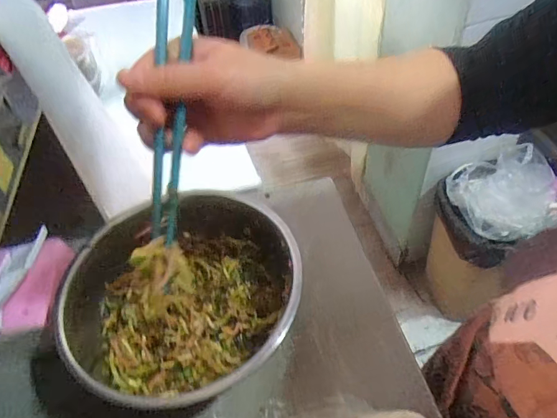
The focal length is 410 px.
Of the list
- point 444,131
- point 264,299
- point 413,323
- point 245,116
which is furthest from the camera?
point 413,323

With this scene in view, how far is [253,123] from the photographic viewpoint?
274mm

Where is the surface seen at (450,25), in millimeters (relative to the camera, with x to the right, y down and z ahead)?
(439, -468, 1017)

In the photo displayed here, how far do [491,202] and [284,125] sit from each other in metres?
1.009

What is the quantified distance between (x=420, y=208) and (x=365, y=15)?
723 mm

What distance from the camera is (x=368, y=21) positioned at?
1491mm

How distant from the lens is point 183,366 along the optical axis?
377 millimetres

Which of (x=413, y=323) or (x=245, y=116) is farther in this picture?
(x=413, y=323)

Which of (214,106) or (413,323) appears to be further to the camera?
(413,323)

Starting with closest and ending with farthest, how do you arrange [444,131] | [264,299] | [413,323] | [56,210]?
[444,131], [264,299], [56,210], [413,323]

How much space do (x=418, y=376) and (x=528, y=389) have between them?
0.155 m

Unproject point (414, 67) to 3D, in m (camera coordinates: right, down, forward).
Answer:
(0.109, -0.113, 0.319)

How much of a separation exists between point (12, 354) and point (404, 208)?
1.205 m

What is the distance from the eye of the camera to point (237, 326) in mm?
408

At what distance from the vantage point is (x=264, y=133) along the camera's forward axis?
286 mm

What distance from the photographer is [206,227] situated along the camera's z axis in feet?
1.517

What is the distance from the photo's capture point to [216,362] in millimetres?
381

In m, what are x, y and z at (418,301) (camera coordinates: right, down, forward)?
(0.475, 0.312, 1.378)

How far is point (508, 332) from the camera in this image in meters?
0.234

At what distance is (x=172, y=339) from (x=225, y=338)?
50mm

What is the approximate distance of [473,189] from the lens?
1.148m

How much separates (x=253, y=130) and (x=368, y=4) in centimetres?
135.5
